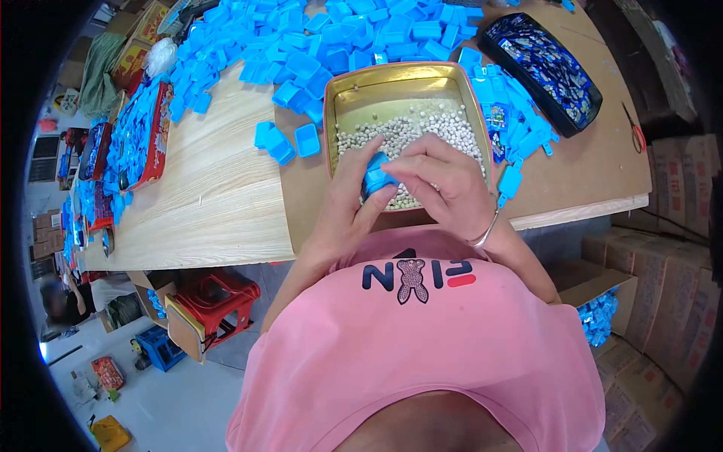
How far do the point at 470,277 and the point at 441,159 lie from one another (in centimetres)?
11.9

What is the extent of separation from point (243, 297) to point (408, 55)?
50.08 inches

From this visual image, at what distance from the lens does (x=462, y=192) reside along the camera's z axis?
0.598ft

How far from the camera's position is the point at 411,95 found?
0.368m

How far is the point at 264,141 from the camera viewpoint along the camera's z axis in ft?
1.239

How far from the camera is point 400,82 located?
0.368 metres

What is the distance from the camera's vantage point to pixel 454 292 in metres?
0.211

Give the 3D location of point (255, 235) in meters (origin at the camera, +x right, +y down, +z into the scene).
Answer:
(-0.255, 0.014, 0.443)

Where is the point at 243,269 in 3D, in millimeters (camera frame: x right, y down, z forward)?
(-872, 267, 1324)

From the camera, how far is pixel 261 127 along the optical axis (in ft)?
1.295

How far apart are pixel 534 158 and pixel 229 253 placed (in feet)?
2.249

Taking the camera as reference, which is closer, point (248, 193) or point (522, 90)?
point (522, 90)

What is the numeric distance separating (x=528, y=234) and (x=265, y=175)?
49.83 inches

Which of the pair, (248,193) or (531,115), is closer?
(531,115)

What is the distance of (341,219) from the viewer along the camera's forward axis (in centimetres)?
24.6

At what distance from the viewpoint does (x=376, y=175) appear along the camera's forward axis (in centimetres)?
24.3

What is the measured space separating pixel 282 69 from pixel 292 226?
1.039ft

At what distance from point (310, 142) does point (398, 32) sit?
255mm

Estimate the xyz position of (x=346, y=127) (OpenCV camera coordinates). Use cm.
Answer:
(-5.2, -17.9, 38.4)

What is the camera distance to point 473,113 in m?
0.335
